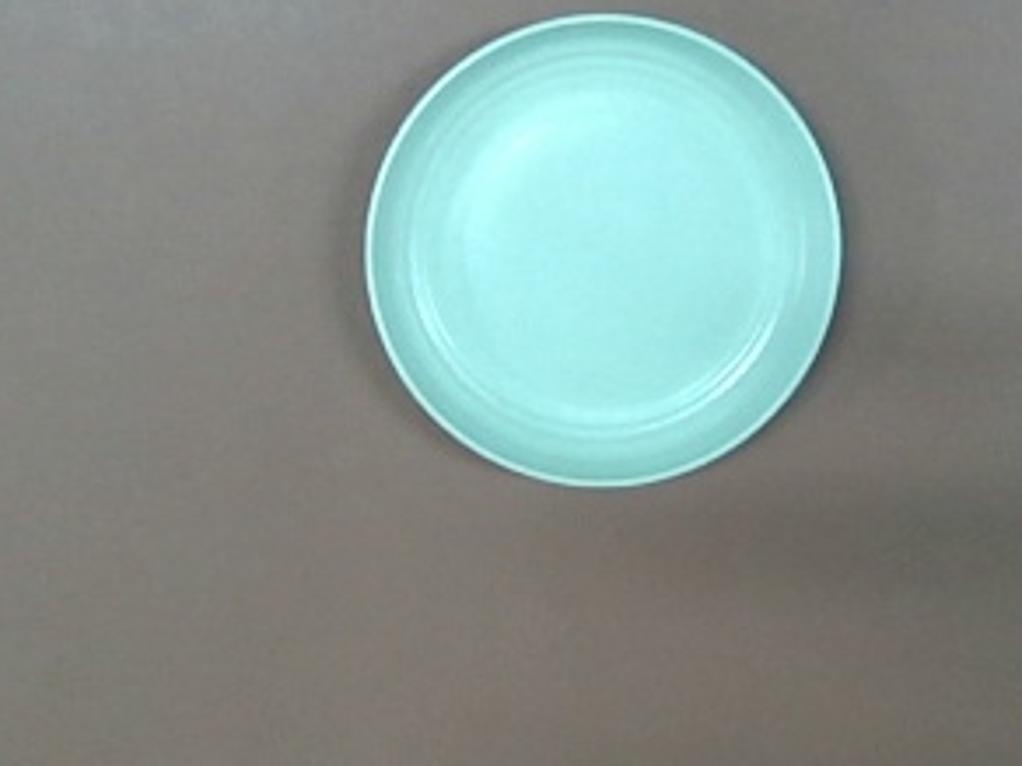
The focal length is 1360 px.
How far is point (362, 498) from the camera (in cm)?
61.9
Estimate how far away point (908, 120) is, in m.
0.583
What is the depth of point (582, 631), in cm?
62.9
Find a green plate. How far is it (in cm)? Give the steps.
Position in the image: (603, 246)
Opposite edges: (365, 251), (841, 251)
Apparent span = 841 - 365 = 476 px
True span ≈ 20.0 cm
Distance = focal length × true span / apparent span = 1360 × 20.0 / 476 = 57.1 cm
